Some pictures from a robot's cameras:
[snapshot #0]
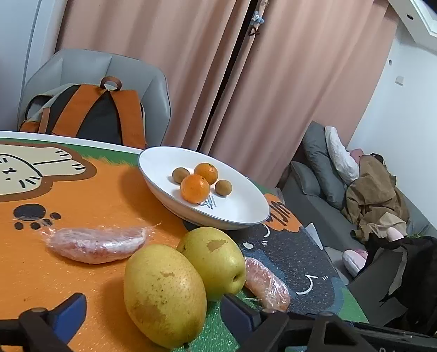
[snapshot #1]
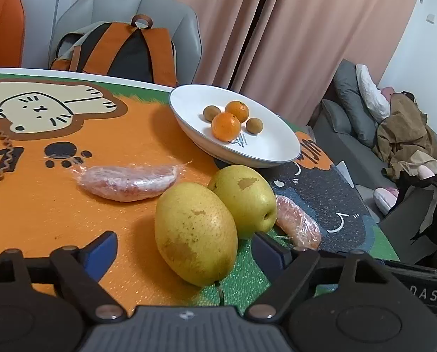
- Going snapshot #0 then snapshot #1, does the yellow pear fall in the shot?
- No.
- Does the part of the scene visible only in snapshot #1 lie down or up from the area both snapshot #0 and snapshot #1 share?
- Down.
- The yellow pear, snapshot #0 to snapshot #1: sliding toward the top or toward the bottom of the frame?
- Toward the top.
